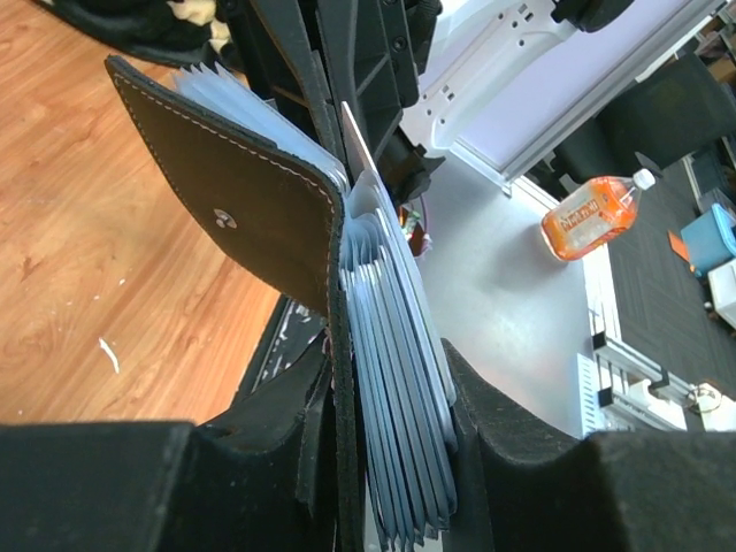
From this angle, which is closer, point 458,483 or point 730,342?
point 458,483

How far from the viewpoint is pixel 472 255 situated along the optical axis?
2.533 feet

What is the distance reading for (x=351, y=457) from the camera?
3.51 inches

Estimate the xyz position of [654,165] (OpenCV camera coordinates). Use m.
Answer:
(1.293, -0.500, 2.158)

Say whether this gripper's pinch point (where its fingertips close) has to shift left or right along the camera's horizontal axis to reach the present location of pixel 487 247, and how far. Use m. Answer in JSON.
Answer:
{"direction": "right", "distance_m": 0.188}

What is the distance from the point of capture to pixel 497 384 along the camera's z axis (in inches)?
25.95

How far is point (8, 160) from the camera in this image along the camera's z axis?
18.44 inches

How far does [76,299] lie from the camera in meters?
0.438

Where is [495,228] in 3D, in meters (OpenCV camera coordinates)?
(0.220, -0.082, 0.847)

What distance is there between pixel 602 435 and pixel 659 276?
3.697 meters

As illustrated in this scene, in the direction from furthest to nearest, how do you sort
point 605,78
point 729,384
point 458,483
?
point 729,384 > point 605,78 > point 458,483

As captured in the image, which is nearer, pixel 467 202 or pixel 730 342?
pixel 467 202

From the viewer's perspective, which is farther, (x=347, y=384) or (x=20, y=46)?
(x=20, y=46)

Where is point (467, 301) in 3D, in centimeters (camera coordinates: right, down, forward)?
(14.4, 3.7, 71.1)

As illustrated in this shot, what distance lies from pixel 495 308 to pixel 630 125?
2.170 meters

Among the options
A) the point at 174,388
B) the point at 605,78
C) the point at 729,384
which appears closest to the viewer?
the point at 174,388

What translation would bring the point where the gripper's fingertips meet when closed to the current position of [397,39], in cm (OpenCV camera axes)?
(0.5, -11.8, 5.7)

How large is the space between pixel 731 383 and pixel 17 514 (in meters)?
3.827

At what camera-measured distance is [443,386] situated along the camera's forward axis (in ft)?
0.313

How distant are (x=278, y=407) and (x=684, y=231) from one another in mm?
4589

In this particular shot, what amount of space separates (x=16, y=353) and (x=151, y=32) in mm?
406

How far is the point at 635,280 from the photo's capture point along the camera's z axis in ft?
9.686

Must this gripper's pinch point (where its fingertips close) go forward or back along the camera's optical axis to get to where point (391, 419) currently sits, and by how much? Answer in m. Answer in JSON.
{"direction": "back", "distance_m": 0.057}

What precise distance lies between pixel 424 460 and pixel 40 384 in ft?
1.330

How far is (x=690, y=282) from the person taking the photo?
3448mm

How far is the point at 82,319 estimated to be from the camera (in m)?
0.432

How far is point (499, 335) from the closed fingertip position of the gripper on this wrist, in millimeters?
595
